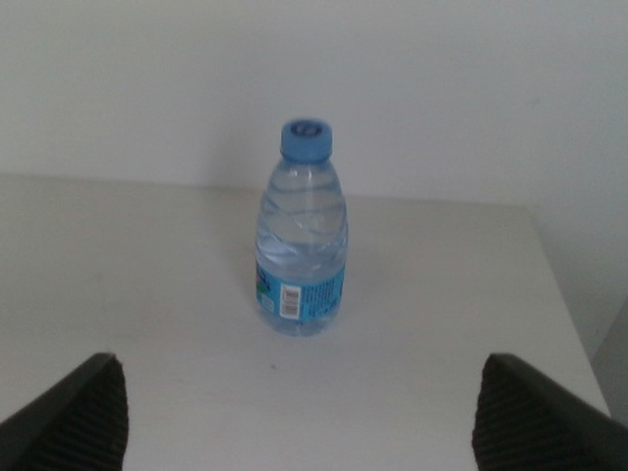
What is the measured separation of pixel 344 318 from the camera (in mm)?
468

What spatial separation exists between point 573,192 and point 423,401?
0.967 feet

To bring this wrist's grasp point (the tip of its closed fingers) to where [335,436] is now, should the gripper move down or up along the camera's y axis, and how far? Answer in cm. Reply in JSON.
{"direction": "down", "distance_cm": 9.9}

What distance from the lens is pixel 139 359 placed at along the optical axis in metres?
0.42

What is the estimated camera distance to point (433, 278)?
512 millimetres

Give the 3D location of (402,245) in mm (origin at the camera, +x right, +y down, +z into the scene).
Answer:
(80, 9, 543)

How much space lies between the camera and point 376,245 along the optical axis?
540 mm

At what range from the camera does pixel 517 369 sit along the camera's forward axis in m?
0.11

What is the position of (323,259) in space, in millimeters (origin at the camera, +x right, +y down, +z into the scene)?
(7, 17, 405)

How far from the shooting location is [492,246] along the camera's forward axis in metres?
0.55

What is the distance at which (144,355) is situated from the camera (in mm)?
424

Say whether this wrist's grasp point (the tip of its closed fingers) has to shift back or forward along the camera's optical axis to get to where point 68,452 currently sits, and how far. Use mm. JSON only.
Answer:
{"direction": "back", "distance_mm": 31}

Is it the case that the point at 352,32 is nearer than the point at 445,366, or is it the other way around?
the point at 445,366

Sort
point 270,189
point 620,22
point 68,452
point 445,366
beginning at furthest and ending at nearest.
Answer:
point 620,22
point 445,366
point 270,189
point 68,452

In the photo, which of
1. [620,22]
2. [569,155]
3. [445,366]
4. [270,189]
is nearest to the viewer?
[270,189]

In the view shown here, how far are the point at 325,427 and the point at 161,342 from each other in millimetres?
136

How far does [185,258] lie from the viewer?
0.51 metres

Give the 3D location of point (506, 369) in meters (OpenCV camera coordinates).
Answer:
(0.034, 0.024, 0.107)

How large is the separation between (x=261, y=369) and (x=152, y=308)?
4.09 inches

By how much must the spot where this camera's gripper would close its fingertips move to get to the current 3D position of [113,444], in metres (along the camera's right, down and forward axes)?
(-0.035, 0.007, -0.012)

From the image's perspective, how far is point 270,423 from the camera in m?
0.39

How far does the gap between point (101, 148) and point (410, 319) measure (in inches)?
13.06

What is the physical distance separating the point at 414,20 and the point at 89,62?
276 mm

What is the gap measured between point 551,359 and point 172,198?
360mm

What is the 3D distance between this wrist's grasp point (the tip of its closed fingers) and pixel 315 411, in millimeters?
295

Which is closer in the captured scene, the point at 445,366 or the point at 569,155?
the point at 445,366
